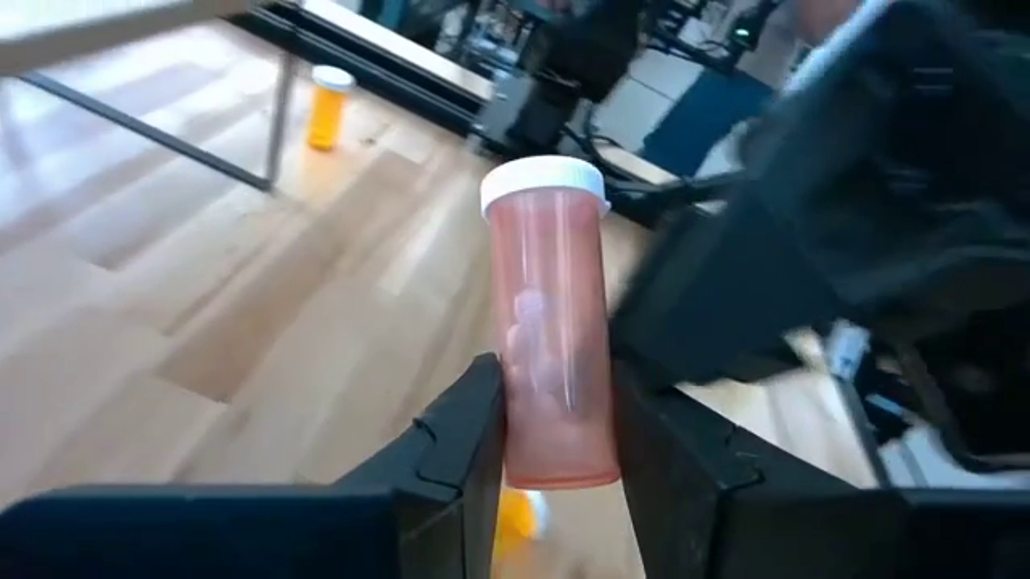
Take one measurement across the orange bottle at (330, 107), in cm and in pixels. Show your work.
Real span ≈ 6.5 cm
Opposite edges: (327, 150), (333, 69)
Span in the image = √((333 − 327)² + (150 − 69)²) = 81 px
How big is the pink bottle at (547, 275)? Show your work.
Real span ≈ 6.5 cm
Opposite edges: (542, 156), (556, 487)
Span in the image = √((556 − 542)² + (487 − 156)²) = 331 px
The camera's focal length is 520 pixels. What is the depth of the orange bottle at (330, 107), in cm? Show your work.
Distance from the camera = focal length × real span ÷ span in the image = 520 × 6.5 ÷ 81 = 41.7 cm
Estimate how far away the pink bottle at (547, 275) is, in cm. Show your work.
Distance from the camera = focal length × real span ÷ span in the image = 520 × 6.5 ÷ 331 = 10.2 cm
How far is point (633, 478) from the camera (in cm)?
8.8
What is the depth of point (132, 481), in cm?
21.5
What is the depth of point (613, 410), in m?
0.10
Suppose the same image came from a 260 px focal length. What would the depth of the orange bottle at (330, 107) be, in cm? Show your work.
Distance from the camera = focal length × real span ÷ span in the image = 260 × 6.5 ÷ 81 = 20.9 cm
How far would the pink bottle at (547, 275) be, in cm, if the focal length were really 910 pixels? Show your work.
Distance from the camera = focal length × real span ÷ span in the image = 910 × 6.5 ÷ 331 = 17.9 cm
